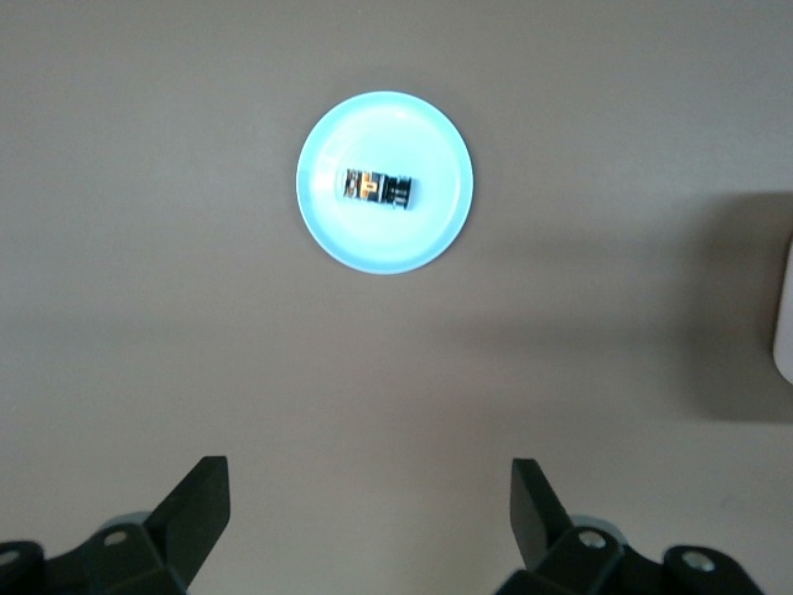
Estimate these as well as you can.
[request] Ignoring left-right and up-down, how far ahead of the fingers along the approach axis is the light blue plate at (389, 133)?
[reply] ~356 millimetres
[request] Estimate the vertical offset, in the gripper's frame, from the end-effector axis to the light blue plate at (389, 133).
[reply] up 209 millimetres
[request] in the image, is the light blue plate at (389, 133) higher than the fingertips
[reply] yes
